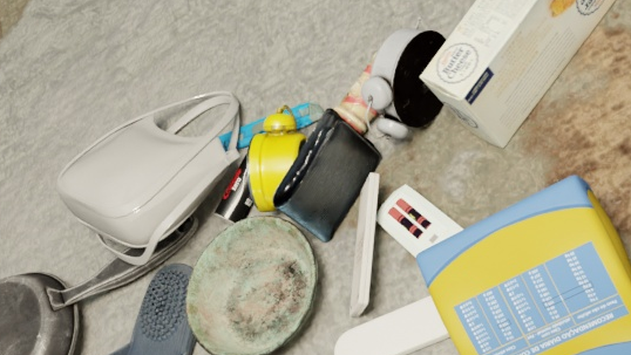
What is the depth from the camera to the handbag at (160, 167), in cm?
119.7
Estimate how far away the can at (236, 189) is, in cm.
116.9
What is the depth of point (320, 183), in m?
1.065
